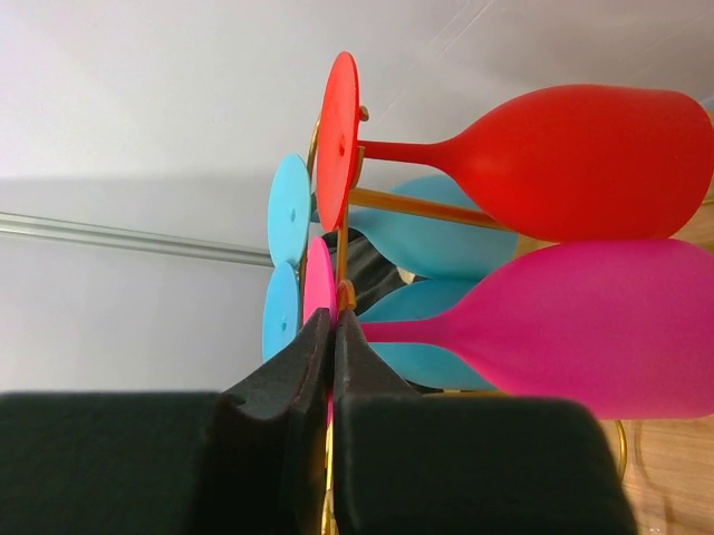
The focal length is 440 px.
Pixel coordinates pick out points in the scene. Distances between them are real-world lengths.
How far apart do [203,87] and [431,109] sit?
0.672 ft

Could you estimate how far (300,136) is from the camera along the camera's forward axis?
454 millimetres

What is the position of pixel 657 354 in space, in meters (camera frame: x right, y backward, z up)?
(0.109, -0.153, -0.032)

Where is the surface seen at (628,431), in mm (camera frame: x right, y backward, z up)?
(253, -395, -154)

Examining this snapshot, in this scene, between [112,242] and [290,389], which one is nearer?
[290,389]

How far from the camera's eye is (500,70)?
0.345 meters

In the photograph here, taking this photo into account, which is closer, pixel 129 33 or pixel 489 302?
pixel 489 302

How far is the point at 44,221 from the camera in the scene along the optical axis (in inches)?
29.70

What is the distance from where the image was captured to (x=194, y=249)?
2.769ft

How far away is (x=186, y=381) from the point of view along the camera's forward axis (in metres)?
0.813

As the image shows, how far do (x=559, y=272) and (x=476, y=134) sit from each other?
7.6 centimetres

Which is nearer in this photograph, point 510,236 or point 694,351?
point 694,351

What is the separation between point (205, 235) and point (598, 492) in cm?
83.3

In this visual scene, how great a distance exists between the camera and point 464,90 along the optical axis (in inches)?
14.64

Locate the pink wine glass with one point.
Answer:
(580,323)

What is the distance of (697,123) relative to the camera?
0.195 metres

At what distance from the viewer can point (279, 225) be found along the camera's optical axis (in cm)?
29.3

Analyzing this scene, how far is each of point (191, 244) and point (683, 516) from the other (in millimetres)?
797
